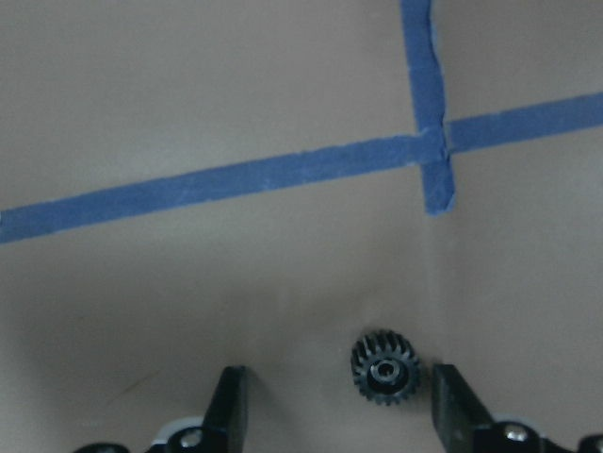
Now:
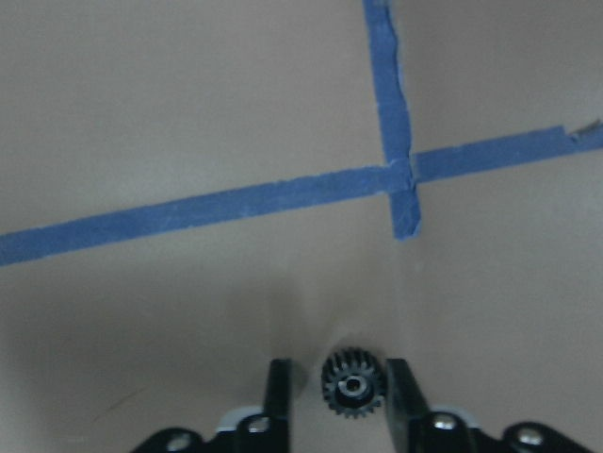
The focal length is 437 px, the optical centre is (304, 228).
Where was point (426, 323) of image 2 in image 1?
[458, 305]
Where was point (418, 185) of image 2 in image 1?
[453, 155]
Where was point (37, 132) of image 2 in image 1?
[48, 99]
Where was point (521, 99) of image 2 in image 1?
[566, 61]
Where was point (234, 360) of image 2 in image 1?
[253, 342]
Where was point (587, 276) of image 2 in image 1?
out of view
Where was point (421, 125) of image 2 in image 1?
[457, 89]
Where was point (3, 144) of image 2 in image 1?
[13, 113]
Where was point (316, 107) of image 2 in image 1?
[342, 70]
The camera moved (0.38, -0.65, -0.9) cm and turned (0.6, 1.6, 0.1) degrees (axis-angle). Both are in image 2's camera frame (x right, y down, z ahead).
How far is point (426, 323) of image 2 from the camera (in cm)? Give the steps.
Match in image 1: (458, 305)
Lens distortion: small
With the camera's turn undone = (458, 305) rotated by (-0.6, -1.6, -0.1) degrees = (445, 309)
Parallax in x = 445 − 426 = 19 px
Pixels from centre = 445 − 304 = 141 px
Depth = (focal length × move right − pixels from centre × move ahead) / parallax = (437 × 0.38 − 141 × (-0.9)) / 19 = (166.06 − (-126.9)) / 19 = 292.96 / 19 = 15.4 cm
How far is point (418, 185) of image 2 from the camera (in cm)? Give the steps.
Match in image 1: (453, 155)
Lens distortion: small
With the camera's turn undone = (453, 155) rotated by (-0.6, -1.6, -0.1) degrees = (439, 160)
Parallax in y = 160 − 185 = -25 px
Pixels from centre = 160 − 228 = -68 px
Depth = (focal length × move down − pixels from centre × move ahead) / parallax = (437 × (-0.65) − (-68) × (-0.9)) / (-25) = (-284.05 − 61.2) / (-25) = -345.25 / (-25) = 13.8 cm
